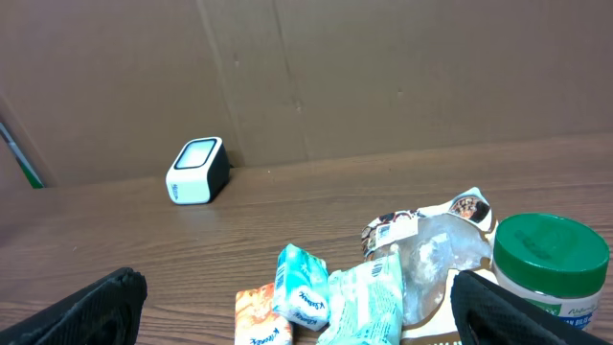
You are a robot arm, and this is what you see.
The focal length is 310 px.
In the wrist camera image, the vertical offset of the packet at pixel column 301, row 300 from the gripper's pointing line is 150 mm down.
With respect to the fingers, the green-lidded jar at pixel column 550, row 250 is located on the right.
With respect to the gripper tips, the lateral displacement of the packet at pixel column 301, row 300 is 3 mm to the left.
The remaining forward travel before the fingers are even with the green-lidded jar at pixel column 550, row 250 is 103 mm.
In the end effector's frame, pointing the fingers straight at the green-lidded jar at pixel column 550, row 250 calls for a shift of 172 mm to the right and 69 mm down.
